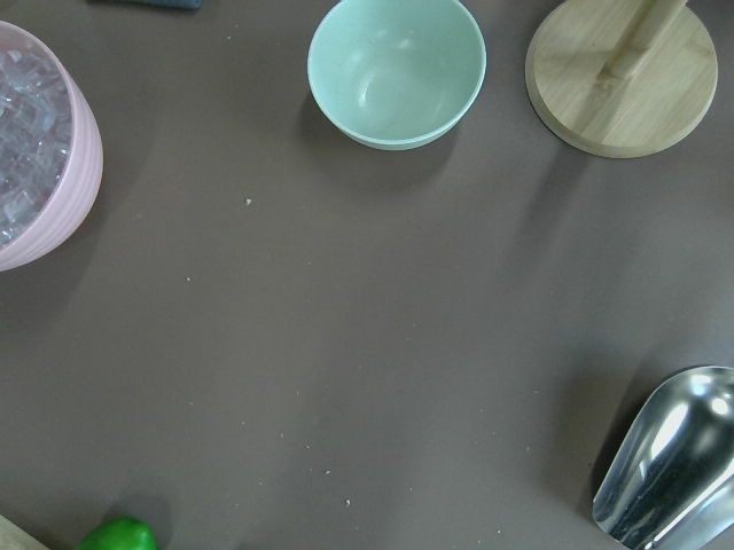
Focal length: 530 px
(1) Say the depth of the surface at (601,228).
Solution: 0.418 meters.
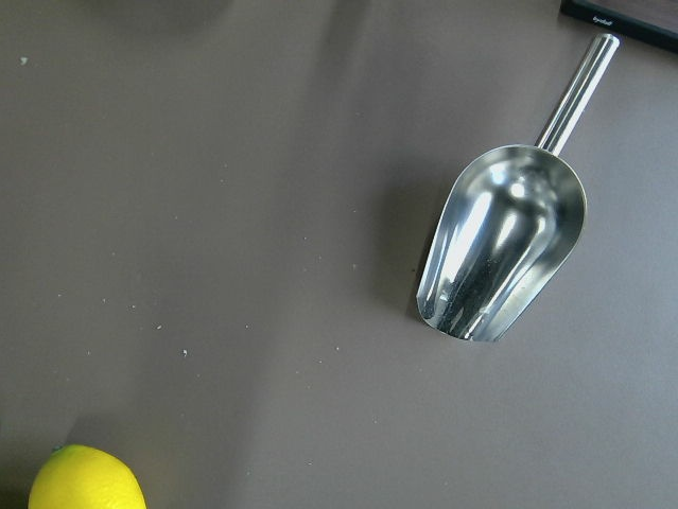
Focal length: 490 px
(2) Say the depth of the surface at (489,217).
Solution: 0.362 meters.
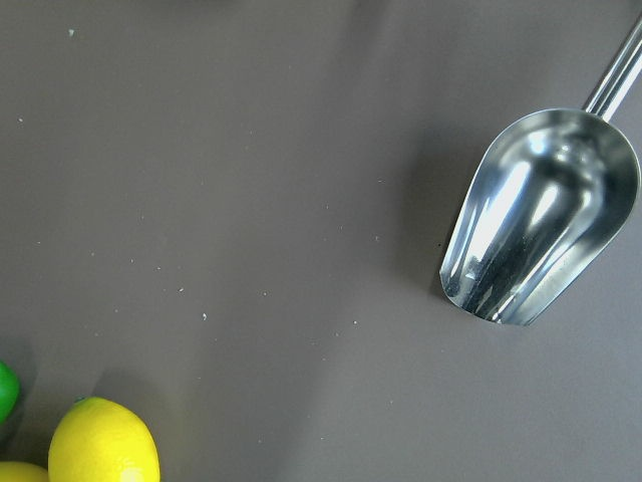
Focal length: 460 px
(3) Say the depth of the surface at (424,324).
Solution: 0.334 meters.
